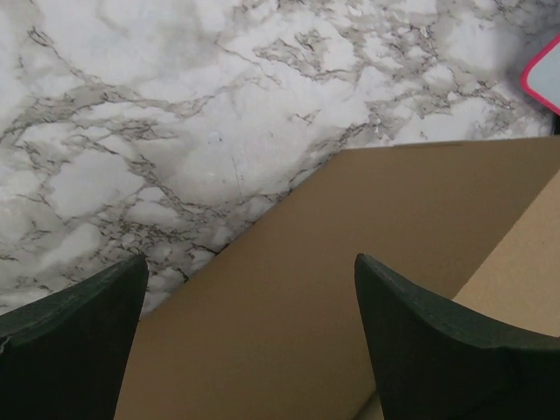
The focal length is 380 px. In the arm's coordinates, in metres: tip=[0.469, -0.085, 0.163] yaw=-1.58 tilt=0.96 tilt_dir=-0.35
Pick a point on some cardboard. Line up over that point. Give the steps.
Cardboard: pixel (486, 218)
Where the gripper would land: (171, 241)
Offset right in the image ≈ 0.098 m
Offset up in the image ≈ 0.017 m
Image right, in the arm's axes = (cos(yaw), sin(yaw)) = (cos(-1.58), sin(-1.58)) = (-0.009, -1.000)
Image up, in the arm's axes = (-sin(yaw), cos(yaw)) = (1.000, -0.009)
Move = offset right * image right + offset up * image up = 0.098 * (-0.009, -1.000) + 0.017 * (1.000, -0.009) = (0.016, -0.098) m
New position = tip + move = (0.469, -0.085) + (0.016, -0.098) = (0.485, -0.183) m
Distance to move = sqrt(0.016^2 + (-0.098)^2) = 0.099 m
Lined up to begin with (within 0.02 m)? 0.099 >= 0.02, so no
